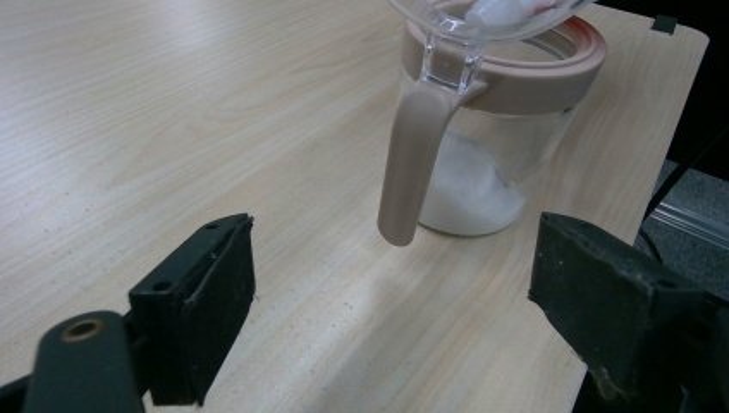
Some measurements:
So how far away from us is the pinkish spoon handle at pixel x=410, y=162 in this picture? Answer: around 132 millimeters
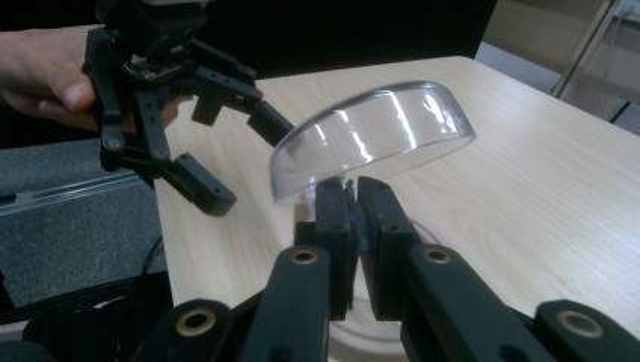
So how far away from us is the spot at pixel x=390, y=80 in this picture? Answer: around 529 millimeters
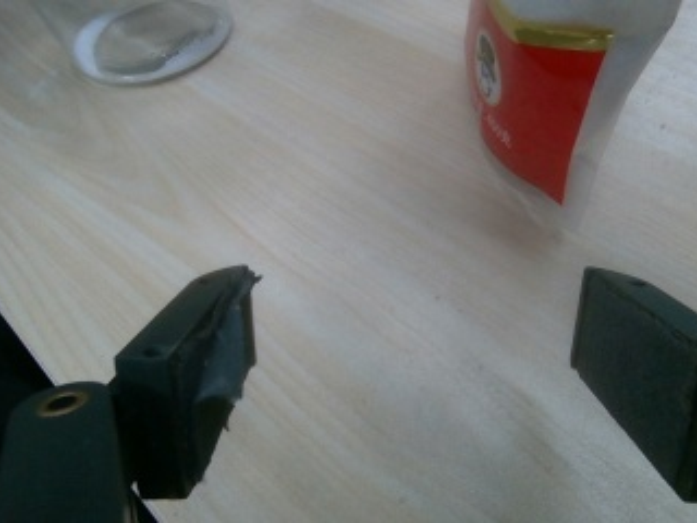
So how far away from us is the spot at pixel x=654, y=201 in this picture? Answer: around 151 millimeters
